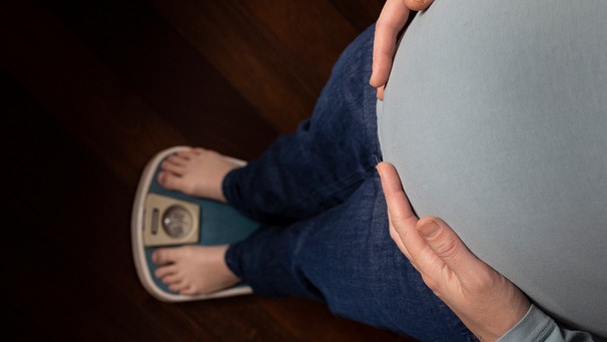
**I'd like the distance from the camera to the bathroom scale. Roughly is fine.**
The bathroom scale sits about 1.5 m away.

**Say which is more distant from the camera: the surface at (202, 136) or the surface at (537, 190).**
My answer is the surface at (202, 136).

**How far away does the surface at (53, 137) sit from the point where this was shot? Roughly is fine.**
Maybe 1.4 m.

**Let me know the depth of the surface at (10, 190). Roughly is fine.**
About 1.4 m.

